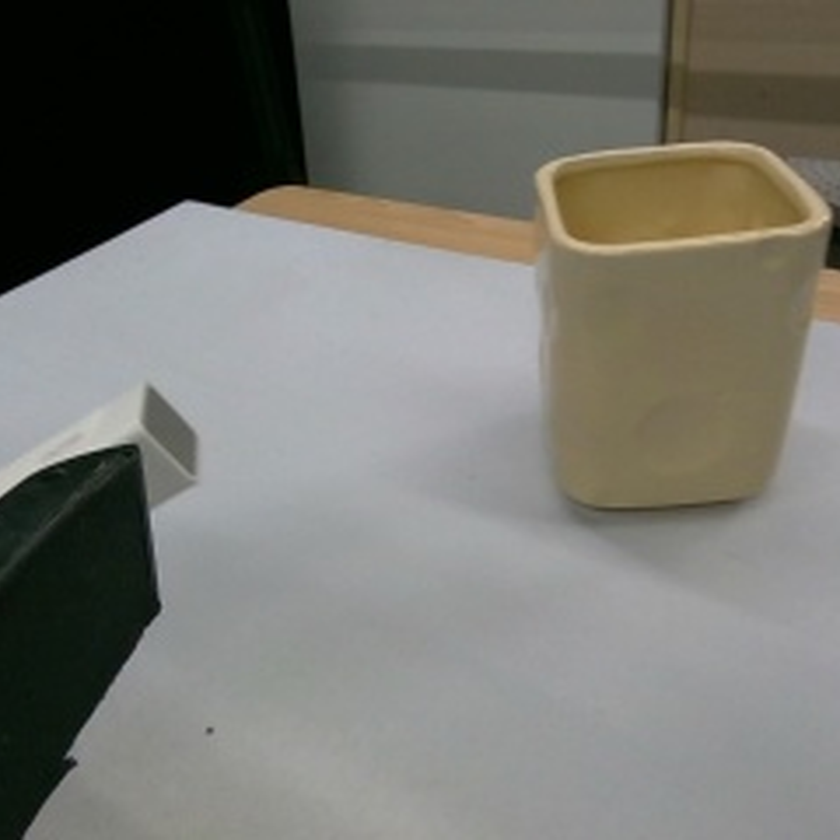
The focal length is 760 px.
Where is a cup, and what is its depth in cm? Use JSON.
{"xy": [680, 323], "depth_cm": 22.4}
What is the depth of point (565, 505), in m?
0.29
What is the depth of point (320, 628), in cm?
25.7
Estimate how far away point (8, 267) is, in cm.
118.6
